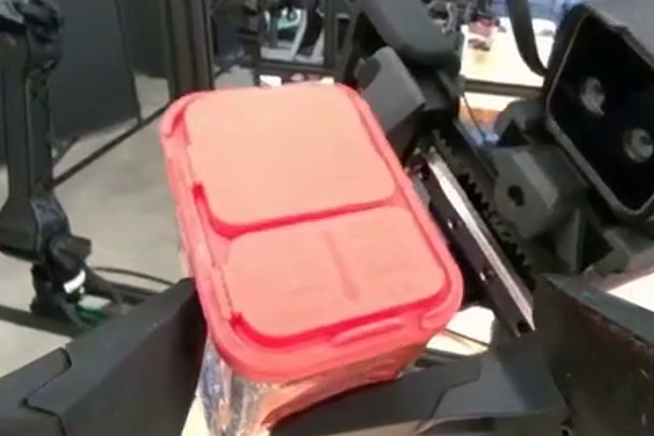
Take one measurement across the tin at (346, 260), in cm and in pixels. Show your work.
True size ≈ 4.3 cm
Edges: (195, 285), (447, 245)
Size in the image = √((447 - 195)² + (285 - 245)²) = 255 px
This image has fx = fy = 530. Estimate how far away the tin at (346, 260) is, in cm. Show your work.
Distance from the camera = focal length × true size / size in the image = 530 × 4.3 / 255 = 8.9 cm
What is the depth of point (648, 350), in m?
0.080
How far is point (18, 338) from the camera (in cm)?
184.6
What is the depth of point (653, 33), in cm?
11.2
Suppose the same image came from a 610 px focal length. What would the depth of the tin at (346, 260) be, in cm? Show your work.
Distance from the camera = focal length × true size / size in the image = 610 × 4.3 / 255 = 10.3 cm
